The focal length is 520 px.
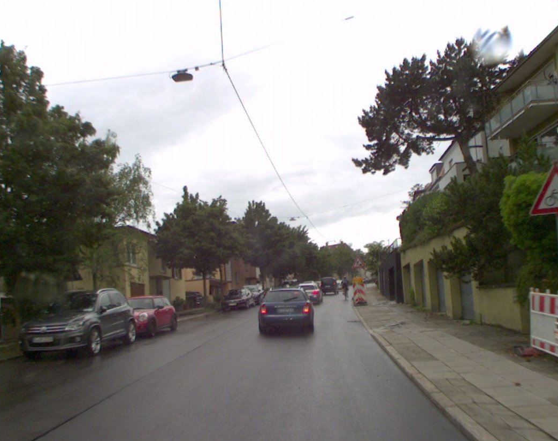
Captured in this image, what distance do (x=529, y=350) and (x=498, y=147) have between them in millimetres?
5375

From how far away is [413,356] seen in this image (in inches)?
360

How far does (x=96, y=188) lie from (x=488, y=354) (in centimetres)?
1114

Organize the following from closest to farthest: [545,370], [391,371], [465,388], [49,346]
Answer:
[465,388] → [545,370] → [391,371] → [49,346]

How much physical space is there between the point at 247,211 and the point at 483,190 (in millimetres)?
46874

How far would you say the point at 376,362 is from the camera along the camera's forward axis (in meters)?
9.27

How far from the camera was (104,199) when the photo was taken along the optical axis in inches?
607

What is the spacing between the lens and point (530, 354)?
827cm

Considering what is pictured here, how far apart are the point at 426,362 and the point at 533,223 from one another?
2897mm

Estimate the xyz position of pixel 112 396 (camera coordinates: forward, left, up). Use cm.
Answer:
(688, 234, -243)

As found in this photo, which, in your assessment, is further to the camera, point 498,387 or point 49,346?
point 49,346

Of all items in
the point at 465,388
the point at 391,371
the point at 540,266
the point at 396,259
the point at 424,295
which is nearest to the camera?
the point at 465,388

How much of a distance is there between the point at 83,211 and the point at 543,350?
1308 cm

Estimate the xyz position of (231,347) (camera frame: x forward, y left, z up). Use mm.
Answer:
(12183, 1154, -3027)

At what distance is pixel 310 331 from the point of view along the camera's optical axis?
15317 millimetres

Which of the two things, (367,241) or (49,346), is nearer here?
(49,346)

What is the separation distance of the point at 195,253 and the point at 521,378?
29325mm

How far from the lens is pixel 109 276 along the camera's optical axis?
28.7 m

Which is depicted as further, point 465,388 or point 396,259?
point 396,259

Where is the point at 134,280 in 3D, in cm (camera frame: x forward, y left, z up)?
(2941, 845, -345)

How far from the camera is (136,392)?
281 inches

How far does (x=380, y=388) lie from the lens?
711cm

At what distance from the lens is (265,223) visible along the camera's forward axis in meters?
57.7
